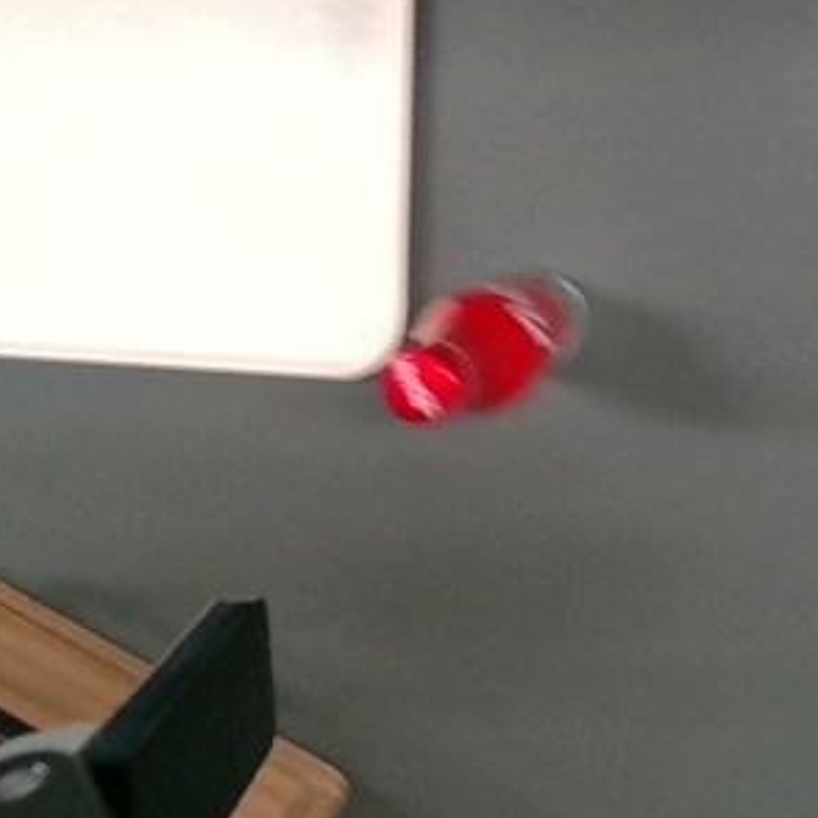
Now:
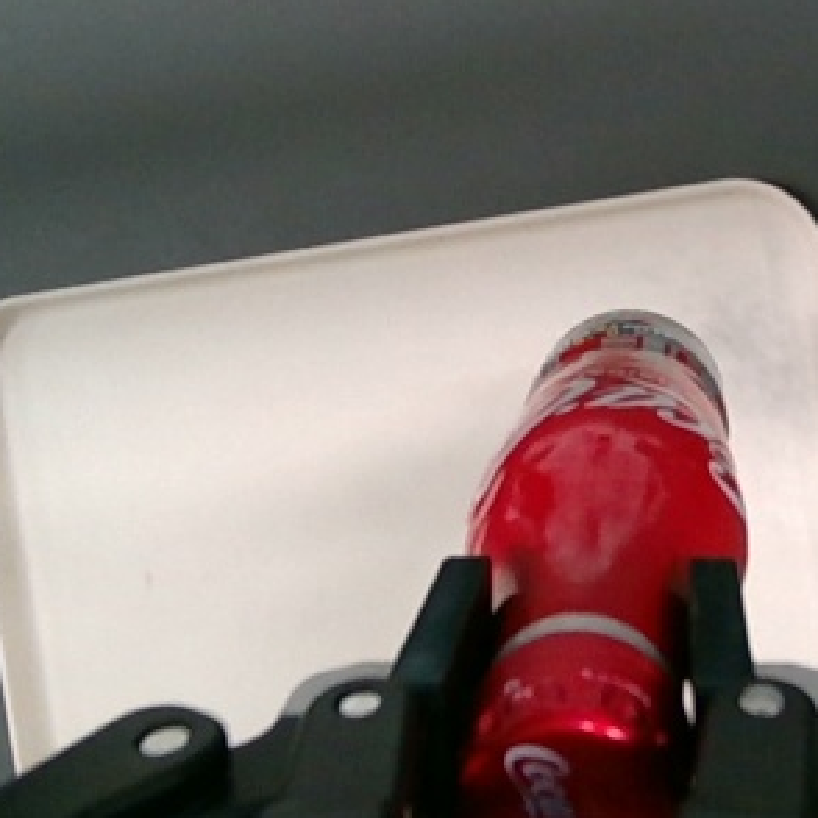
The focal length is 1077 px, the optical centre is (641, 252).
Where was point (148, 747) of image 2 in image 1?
on the gripper
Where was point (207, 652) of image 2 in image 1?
out of view
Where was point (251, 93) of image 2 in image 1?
out of view
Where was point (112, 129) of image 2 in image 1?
out of view
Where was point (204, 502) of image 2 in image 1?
out of view
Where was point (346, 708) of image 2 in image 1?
on the gripper
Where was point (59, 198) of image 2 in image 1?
out of view
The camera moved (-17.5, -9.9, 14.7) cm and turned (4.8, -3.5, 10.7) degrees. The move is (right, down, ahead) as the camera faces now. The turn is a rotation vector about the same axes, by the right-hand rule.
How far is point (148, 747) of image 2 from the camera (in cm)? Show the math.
Same point in image 1: it moves with the camera, so can't triangulate
Depth by eye ≈ 10.2 cm
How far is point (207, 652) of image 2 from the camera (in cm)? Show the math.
Same point in image 1: out of view, so can't triangulate
Depth by eye ≈ 44.8 cm
